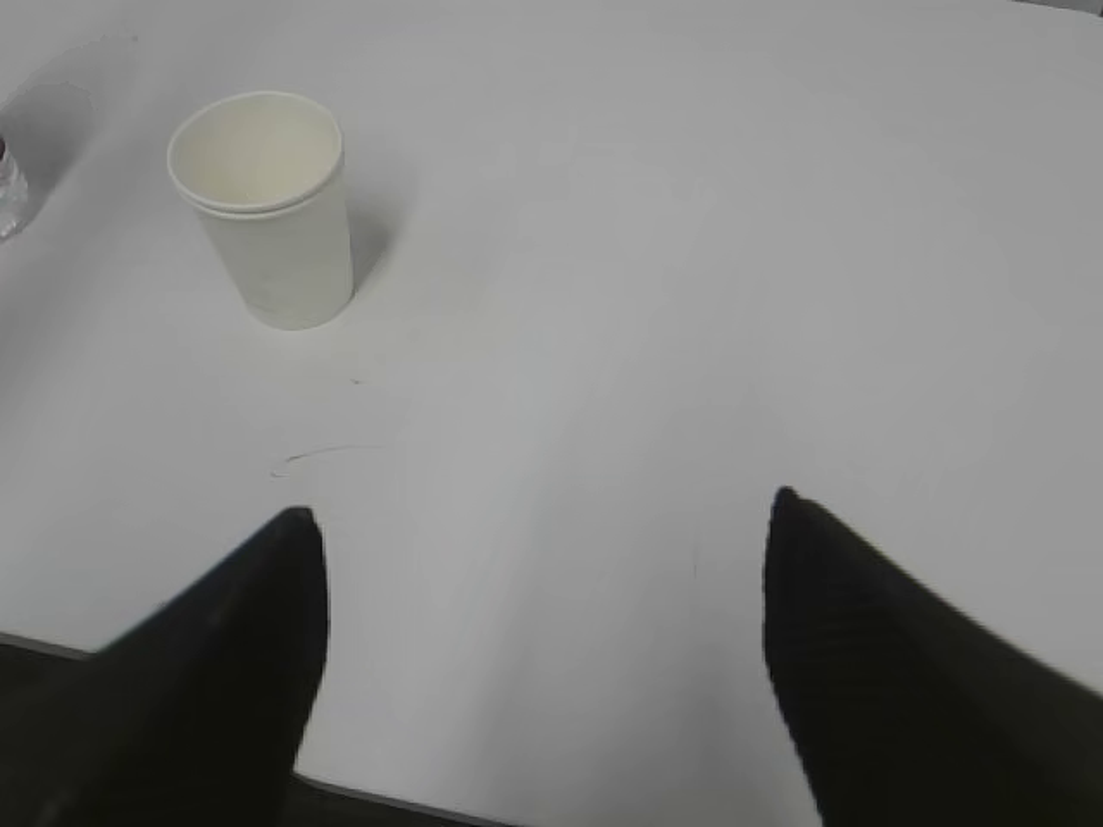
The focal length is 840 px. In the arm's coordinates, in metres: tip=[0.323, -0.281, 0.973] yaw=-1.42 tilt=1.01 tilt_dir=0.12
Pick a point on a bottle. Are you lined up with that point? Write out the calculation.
Bottle: pixel (12, 185)
Going straight down, the gripper lands at: (514, 787)
Offset right in the picture ≈ -0.261 m
Offset up in the picture ≈ 0.290 m
Picture right, in the arm's axes = (cos(yaw), sin(yaw)) = (cos(-1.42), sin(-1.42)) = (0.150, -0.989)
Picture up, in the arm's axes = (-sin(yaw), cos(yaw)) = (0.989, 0.150)
Move = offset right × picture right + offset up × picture up = -0.261 × (0.150, -0.989) + 0.290 × (0.989, 0.150) = (0.248, 0.302) m
Target = tip + move = (0.323, -0.281) + (0.248, 0.302) = (0.571, 0.021) m
Length of the move = √(0.248² + 0.302²) = 0.391 m
Lined up (within 0.02 m)? 0.391 ≥ 0.02, so no
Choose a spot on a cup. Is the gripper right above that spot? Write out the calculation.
Cup: pixel (259, 159)
Going straight down, the gripper lands at: (514, 787)
Offset right in the picture ≈ -0.119 m
Offset up in the picture ≈ 0.256 m
Picture right, in the arm's axes = (cos(yaw), sin(yaw)) = (cos(-1.42), sin(-1.42)) = (0.150, -0.989)
Picture up, in the arm's axes = (-sin(yaw), cos(yaw)) = (0.989, 0.150)
Move = offset right × picture right + offset up × picture up = -0.119 × (0.150, -0.989) + 0.256 × (0.989, 0.150) = (0.235, 0.156) m
Target = tip + move = (0.323, -0.281) + (0.235, 0.156) = (0.558, -0.125) m
Length of the move = √(0.235² + 0.156²) = 0.282 m
Lined up (within 0.02 m)? 0.282 ≥ 0.02, so no
